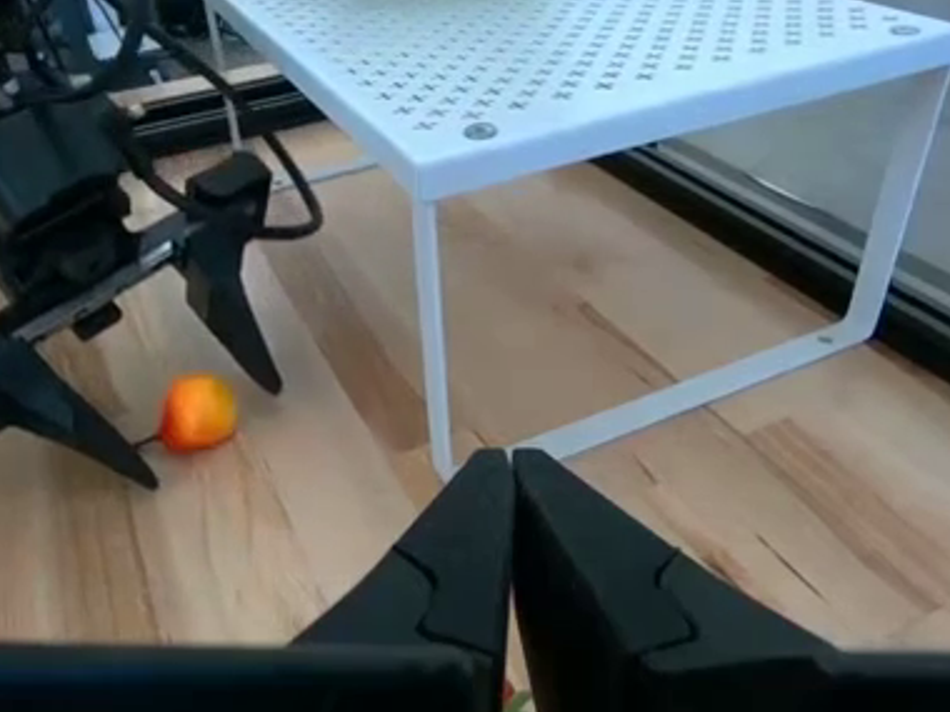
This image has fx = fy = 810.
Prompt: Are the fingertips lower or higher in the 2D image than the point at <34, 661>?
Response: Higher

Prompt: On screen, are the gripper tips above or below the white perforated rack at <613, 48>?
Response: Below

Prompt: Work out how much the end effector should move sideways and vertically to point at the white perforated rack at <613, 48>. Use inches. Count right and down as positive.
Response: (2.1, -2.0)

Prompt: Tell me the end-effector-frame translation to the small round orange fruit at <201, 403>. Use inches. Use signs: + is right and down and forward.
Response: (-4.2, 3.3, 8.0)

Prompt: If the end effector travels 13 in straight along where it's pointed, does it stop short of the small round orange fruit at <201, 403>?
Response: No

